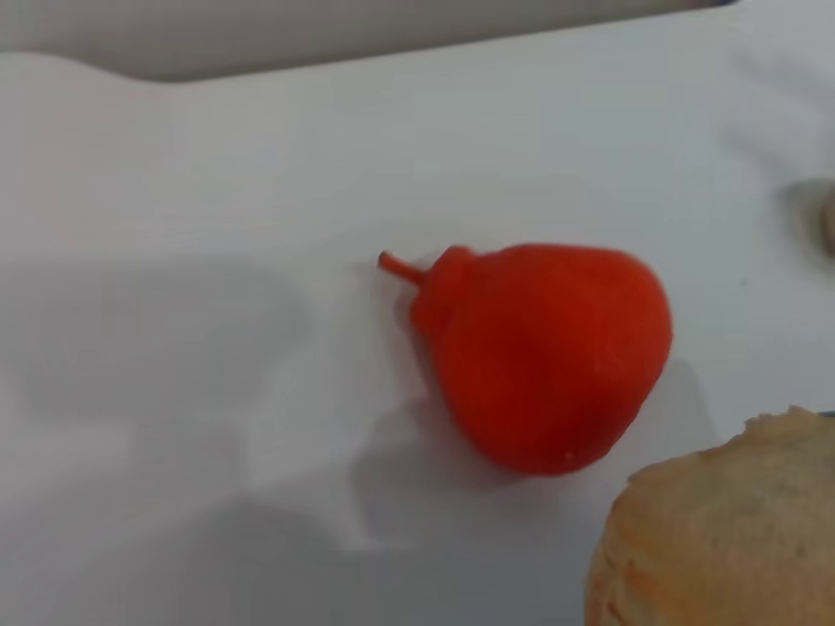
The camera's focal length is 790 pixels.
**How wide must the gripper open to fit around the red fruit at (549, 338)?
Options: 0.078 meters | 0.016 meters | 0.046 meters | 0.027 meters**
0.078 meters

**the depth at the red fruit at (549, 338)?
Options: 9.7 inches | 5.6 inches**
9.7 inches

